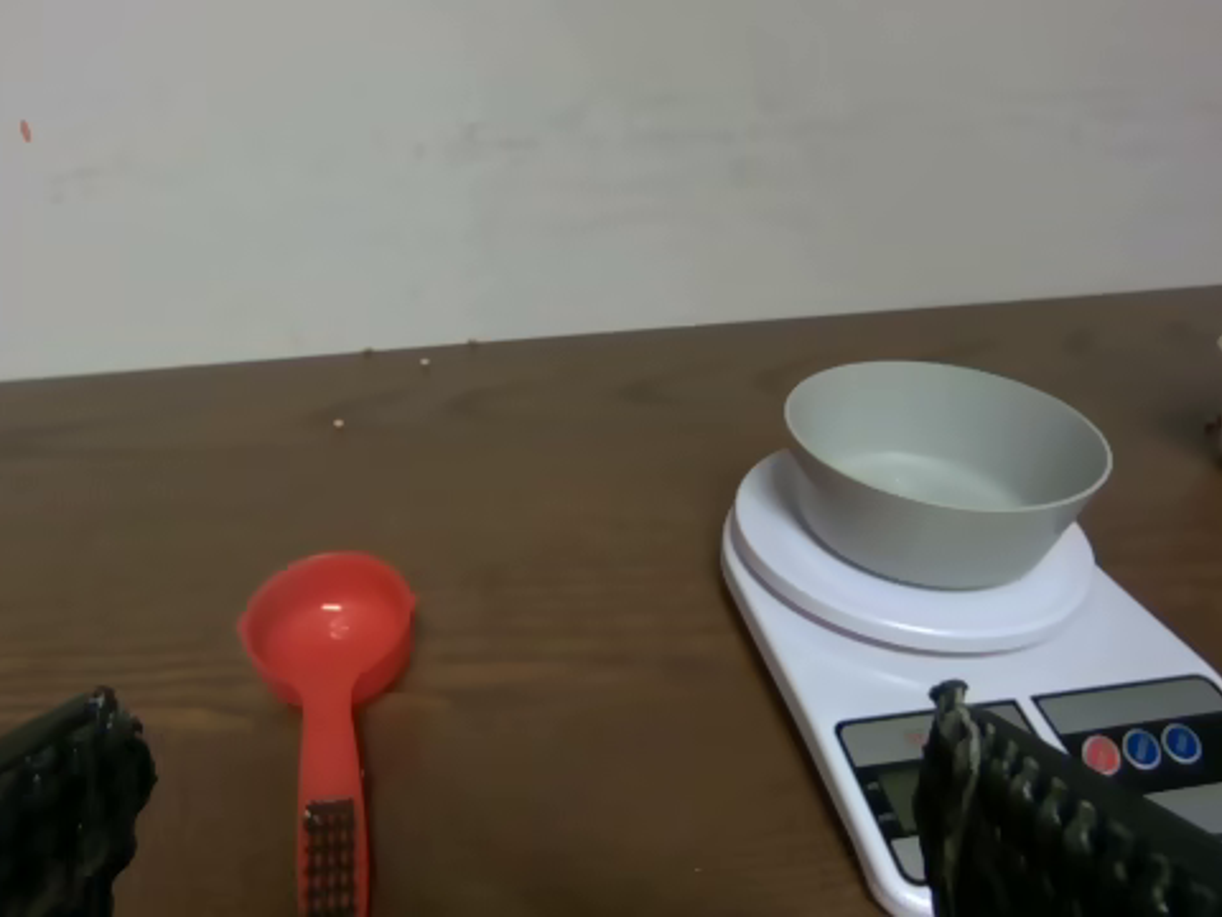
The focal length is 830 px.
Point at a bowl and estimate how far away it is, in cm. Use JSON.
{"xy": [953, 462], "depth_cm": 37.3}
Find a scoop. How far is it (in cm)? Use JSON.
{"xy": [324, 625], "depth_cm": 34.1}
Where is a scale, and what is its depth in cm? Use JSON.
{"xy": [1060, 650], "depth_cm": 30.4}
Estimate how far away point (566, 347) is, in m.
0.610
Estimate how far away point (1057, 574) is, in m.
0.318
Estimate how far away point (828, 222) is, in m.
0.613
